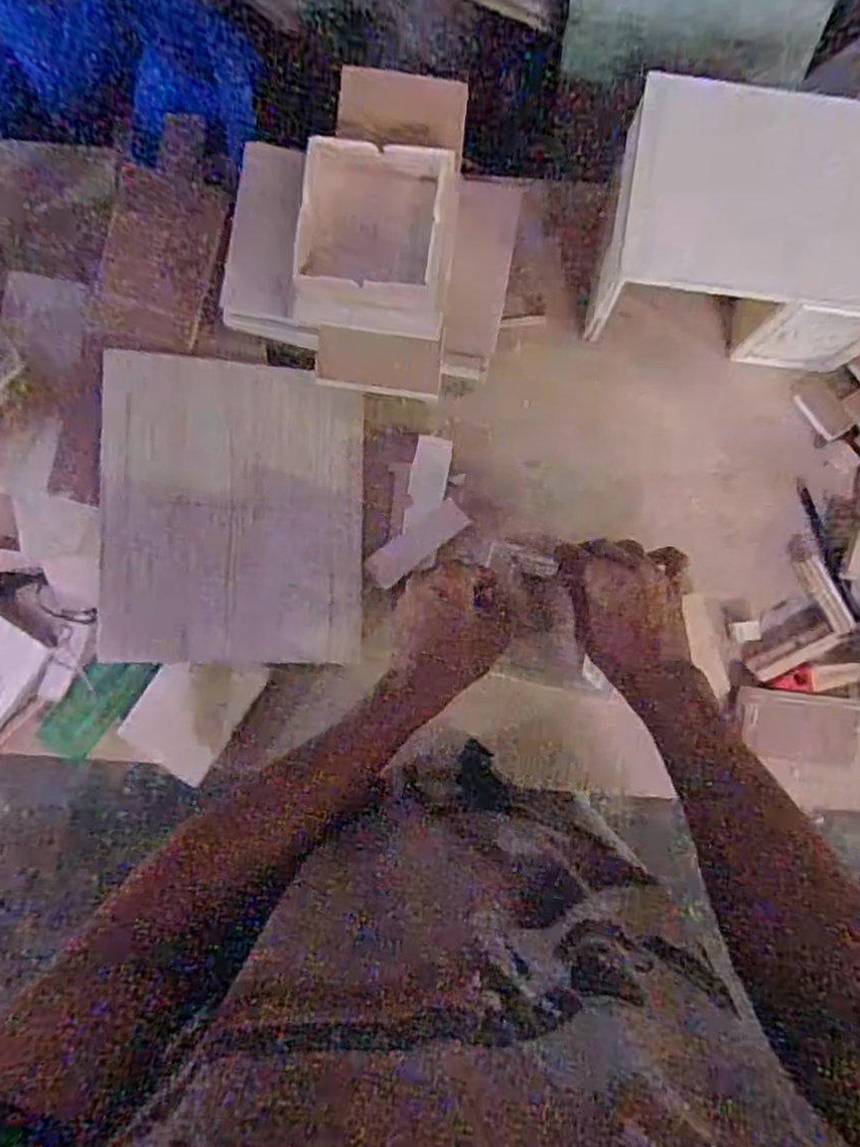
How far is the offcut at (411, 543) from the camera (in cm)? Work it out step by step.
Opposite edges: (372, 585), (460, 507)
Actual size ≈ 10.1 cm
Apparent size = √((460 − 372)² + (585 − 507)²) = 118 px
Focal length ≈ 690 px
Depth = focal length × actual size ÷ apparent size = 690 × 10.1 ÷ 118 = 59.1 cm
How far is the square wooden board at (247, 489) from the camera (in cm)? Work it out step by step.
Opposite edges: (233, 362), (235, 667)
Actual size ≈ 25.0 cm
Apparent size = √((235 − 233)² + (667 − 362)²) = 305 px
Depth = focal length × actual size ÷ apparent size = 690 × 25.0 ÷ 305 = 56.6 cm
